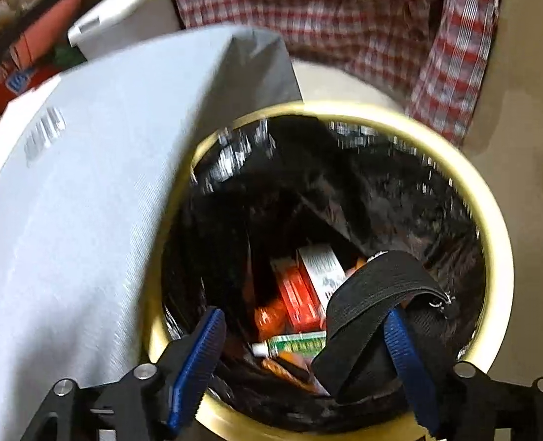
The spot at (99, 32) and the spot at (211, 58) differ in depth, and the closer of them is the spot at (211, 58).
The additional distance from the camera to the spot at (325, 77), beyond the spot at (513, 208), is 45.1 cm.
How much farther the spot at (429, 49) is than the spot at (455, 36) from the camera: 13.0 cm.
Relative to the camera, the spot at (256, 425) sits at a depth of 15.5 cm.
The spot at (455, 36) and the spot at (325, 77) are 43.8 cm apart.
